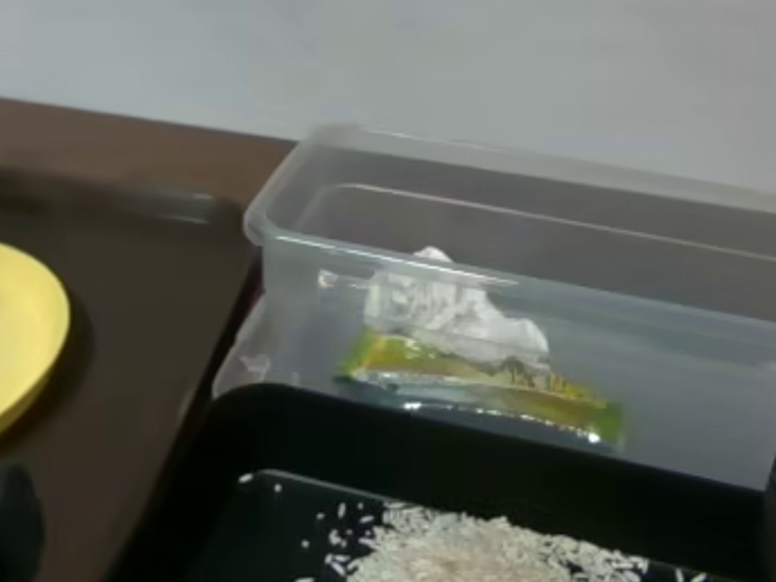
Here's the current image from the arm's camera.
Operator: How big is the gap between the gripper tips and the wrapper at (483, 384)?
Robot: 24.8 cm
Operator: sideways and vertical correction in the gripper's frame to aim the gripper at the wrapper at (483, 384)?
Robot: 4.4 cm right, 12.5 cm down
